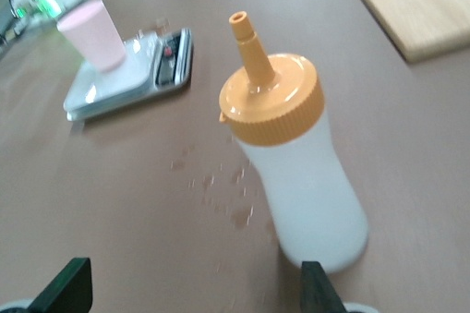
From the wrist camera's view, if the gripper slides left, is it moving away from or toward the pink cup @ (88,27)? toward
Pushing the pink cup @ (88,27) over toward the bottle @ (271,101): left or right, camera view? right
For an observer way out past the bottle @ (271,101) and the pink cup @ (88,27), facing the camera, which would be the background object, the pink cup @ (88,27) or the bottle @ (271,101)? the bottle
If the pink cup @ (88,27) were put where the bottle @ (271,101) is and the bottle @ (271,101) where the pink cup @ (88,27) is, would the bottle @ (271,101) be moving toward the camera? no
